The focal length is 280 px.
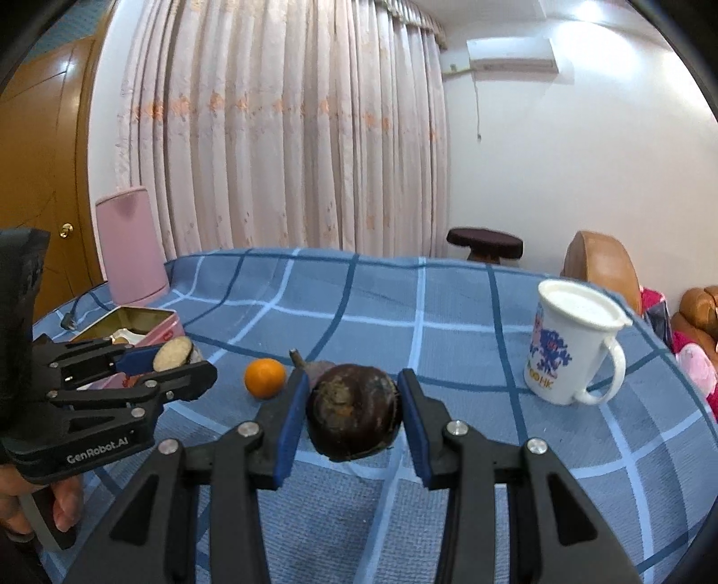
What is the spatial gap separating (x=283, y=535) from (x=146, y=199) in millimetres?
569

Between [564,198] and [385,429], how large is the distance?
250.2 centimetres

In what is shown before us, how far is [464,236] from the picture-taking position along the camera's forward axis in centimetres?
184.2

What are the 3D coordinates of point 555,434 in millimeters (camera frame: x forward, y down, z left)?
(166, 107, -174)

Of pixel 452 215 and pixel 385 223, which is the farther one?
pixel 452 215

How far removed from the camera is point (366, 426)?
0.321 ft

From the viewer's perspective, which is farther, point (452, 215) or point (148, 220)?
point (452, 215)

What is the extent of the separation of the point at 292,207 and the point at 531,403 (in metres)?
1.371

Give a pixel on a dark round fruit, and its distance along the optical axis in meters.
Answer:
[352, 418], 0.099 meters

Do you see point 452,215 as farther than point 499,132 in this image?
Yes

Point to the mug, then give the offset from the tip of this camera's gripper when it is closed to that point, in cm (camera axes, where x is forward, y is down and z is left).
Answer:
(570, 346), offset (4.3, -0.5, -18.1)

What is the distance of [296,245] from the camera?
1437mm

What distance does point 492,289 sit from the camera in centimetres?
34.0

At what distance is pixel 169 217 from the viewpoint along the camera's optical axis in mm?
930

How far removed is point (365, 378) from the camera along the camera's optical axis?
10.7cm

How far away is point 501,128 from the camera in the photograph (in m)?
1.741

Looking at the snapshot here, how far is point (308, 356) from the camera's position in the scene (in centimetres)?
28.7

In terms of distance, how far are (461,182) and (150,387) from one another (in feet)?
8.722

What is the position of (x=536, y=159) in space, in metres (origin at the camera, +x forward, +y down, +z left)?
(1.659, -1.241, -1.552)
